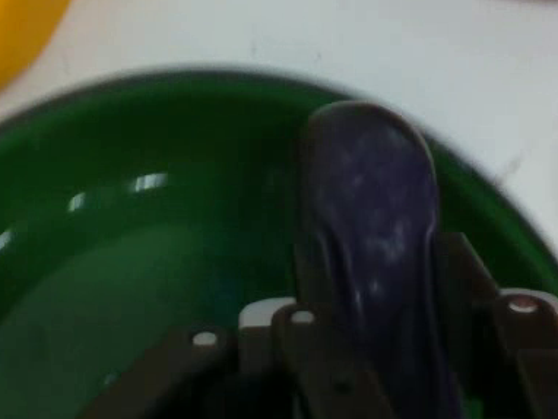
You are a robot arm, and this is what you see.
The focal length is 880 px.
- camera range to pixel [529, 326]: 146 mm
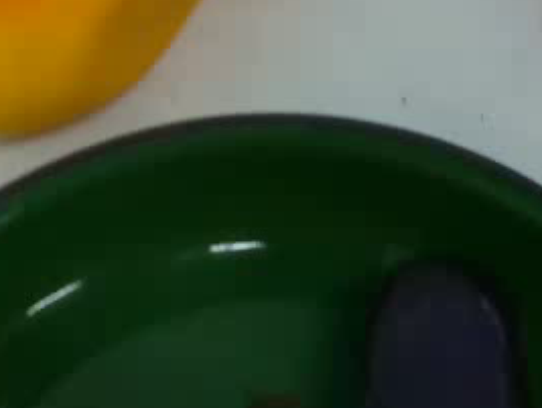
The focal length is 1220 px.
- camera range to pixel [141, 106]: 337 mm
